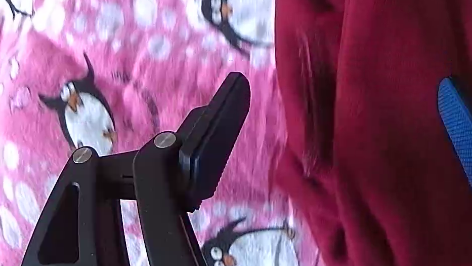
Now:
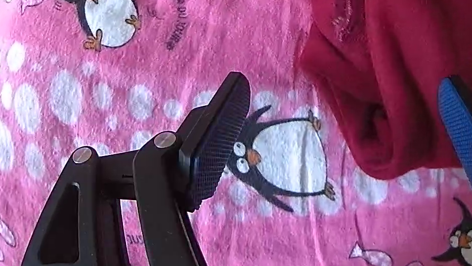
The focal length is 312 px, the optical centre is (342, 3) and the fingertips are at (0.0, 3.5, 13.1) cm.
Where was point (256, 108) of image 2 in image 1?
[231, 219]
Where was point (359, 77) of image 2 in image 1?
[330, 200]
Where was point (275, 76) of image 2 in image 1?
[249, 190]
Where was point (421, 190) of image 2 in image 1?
out of view
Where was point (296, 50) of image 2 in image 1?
[272, 163]
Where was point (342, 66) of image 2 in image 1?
[313, 190]
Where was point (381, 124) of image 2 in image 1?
[352, 243]
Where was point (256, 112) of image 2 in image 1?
[231, 222]
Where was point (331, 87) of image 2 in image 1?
[305, 200]
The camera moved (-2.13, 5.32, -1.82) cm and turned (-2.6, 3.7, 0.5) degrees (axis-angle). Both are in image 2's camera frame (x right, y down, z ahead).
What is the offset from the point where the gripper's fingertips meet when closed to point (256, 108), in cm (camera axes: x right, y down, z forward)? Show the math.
Same point in image 1: (231, 219)
Lens distortion: too large to triangulate
Estimated depth ≈ 14.2 cm
Right of the camera ≈ -4.2 cm
Down from the camera ≈ 5.1 cm
From the fingertips = (right, down, depth) − fingertips = (-4.2, 5.1, 14.2) − (0.0, 3.5, 13.1) = (-4.2, 1.6, 1.1) cm
Would closing now pinch that exact spot? no
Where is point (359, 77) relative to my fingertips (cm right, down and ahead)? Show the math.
Same point in image 1: (330, 200)
Lens distortion: too large to triangulate
Estimated depth ≈ 14.7 cm
Right of the camera = (x − centre x) × depth ÷ focal length = (359 − 342) × 14.7 ÷ 312 = 0.8 cm
Down from the camera = (y − centre y) × depth ÷ focal length = (77 − 3) × 14.7 ÷ 312 = 3.5 cm
From the fingertips = (right, down, depth) − fingertips = (0.8, 3.5, 14.7) − (0.0, 3.5, 13.1) = (0.8, 0.0, 1.6) cm
Would closing now pinch that exact spot? no
